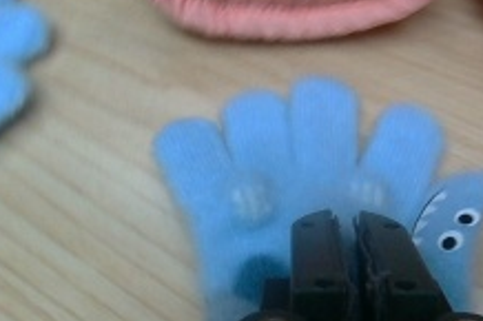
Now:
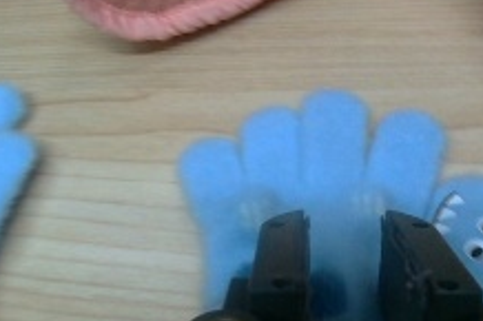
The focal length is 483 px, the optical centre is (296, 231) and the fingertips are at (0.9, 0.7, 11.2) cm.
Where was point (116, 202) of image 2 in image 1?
[74, 187]
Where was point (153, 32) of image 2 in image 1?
[203, 23]
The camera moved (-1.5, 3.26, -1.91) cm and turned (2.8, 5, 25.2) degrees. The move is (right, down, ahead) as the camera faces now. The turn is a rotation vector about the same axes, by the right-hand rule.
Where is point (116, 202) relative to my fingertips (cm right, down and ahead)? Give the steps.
In image 1: (74, 187)
Lens distortion: small
Without the rotation = (74, 187) rotated by (-2.8, -5, -25.2) degrees = (29, 321)
Disparity in y = 321 − 202 = 119 px
Pixels from centre = 321 − 231 = 90 px
Depth = (focal length × move down − pixels from centre × move ahead) ÷ disparity = (483 × 3.26 − 90 × (-1.91)) ÷ 119 = (1574.58 − (-171.9)) ÷ 119 = 1746.48 ÷ 119 = 14.7 cm
Right of the camera = (x − centre x) × depth ÷ focal length = (116 − 296) × 14.7 ÷ 483 = -5.5 cm
Down from the camera = (y − centre y) × depth ÷ focal length = (202 − 231) × 14.7 ÷ 483 = -0.9 cm
Offset = (right, down, depth) − fingertips = (-5.5, -0.9, 14.7) − (0.9, 0.7, 11.2) = (-6.4, -1.6, 3.5) cm
Would closing now pinch that exact spot? no
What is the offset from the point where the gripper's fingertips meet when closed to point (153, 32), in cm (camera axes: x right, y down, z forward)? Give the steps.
In image 1: (203, 23)
Lens distortion: small
Without the rotation = (203, 23) rotated by (-2.8, -5, -25.2) degrees = (85, 113)
Disparity in y = 113 − 32 = 81 px
Pixels from centre = 113 − 231 = -118 px
Depth = (focal length × move down − pixels from centre × move ahead) ÷ disparity = (483 × 3.26 − (-118) × (-1.91)) ÷ 81 = (1574.58 − 225.38) ÷ 81 = 1349.2 ÷ 81 = 16.7 cm
Right of the camera = (x − centre x) × depth ÷ focal length = (153 − 296) × 16.7 ÷ 483 = -4.9 cm
Down from the camera = (y − centre y) × depth ÷ focal length = (32 − 231) × 16.7 ÷ 483 = -6.9 cm
Offset = (right, down, depth) − fingertips = (-4.9, -6.9, 16.7) − (0.9, 0.7, 11.2) = (-5.8, -7.6, 5.5) cm
Would closing now pinch that exact spot? no
